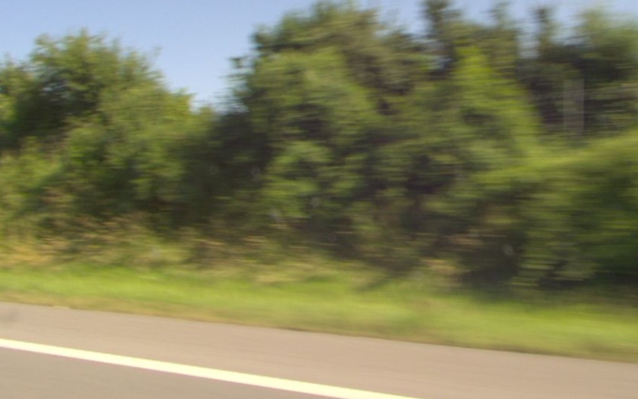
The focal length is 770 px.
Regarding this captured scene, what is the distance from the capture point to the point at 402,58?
58.5ft

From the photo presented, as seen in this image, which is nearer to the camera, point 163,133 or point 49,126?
point 163,133

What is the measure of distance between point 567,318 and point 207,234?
8721 millimetres

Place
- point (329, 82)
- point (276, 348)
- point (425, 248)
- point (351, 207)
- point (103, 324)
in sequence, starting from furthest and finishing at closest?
point (329, 82)
point (351, 207)
point (425, 248)
point (103, 324)
point (276, 348)

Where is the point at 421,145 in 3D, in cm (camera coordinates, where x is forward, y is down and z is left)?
(1363, -93, -183)

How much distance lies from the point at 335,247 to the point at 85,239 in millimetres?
6631

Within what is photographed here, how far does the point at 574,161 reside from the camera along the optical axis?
1187 centimetres

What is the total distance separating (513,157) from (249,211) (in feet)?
18.8

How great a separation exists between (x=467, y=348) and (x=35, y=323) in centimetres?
594

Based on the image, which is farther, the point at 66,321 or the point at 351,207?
the point at 351,207

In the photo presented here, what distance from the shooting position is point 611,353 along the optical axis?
8.02 meters

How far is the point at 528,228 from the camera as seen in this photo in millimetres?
11488

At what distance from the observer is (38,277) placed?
17.7m

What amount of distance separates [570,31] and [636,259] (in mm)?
6189

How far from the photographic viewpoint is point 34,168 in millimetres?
21934

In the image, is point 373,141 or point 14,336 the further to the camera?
point 373,141

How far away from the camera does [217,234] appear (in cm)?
1676

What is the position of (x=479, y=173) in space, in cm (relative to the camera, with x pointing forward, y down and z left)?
(1285, -43, -274)

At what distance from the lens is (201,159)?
17.1 m

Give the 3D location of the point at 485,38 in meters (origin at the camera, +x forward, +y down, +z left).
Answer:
(16.51, -3.35, -3.64)

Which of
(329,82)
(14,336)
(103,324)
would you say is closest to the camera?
(14,336)

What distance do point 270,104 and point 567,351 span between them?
9200mm

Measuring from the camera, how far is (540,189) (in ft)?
39.7
